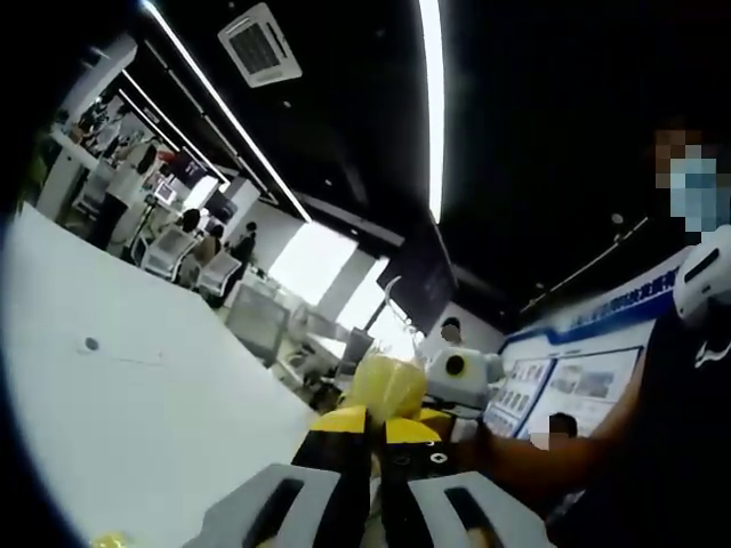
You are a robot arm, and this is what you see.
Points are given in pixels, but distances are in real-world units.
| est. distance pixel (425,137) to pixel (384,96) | 58 centimetres |
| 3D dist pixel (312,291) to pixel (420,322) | 394 centimetres |
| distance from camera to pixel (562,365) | 173 centimetres |
